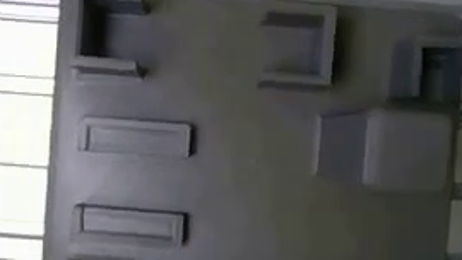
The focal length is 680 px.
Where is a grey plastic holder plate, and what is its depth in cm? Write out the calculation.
Position in the image: (240, 175)
Edges: (50, 173), (449, 206)
Size in pixels = √((449 − 50)² + (206 − 173)²) = 400 px
Real size ≈ 21.5 cm
Distance = focal length × real size / size in pixels = 680 × 21.5 / 400 = 36.5 cm
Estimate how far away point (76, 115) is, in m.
0.36
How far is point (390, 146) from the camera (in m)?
0.23
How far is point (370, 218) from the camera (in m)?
0.36
